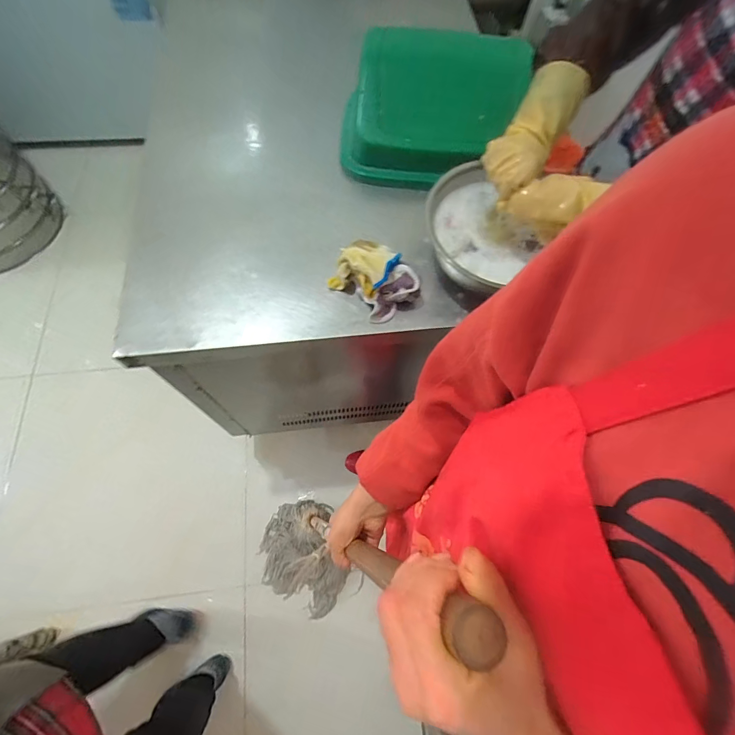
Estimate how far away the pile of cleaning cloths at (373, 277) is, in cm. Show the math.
Opposite edges: (342, 249), (413, 302)
True span ≈ 15.1 cm
Span in pixels = √((413 − 342)² + (302 − 249)²) = 89 px
Focal length ≈ 380 px
Distance from the camera = focal length × true span ÷ span in pixels = 380 × 15.1 ÷ 89 = 64.5 cm
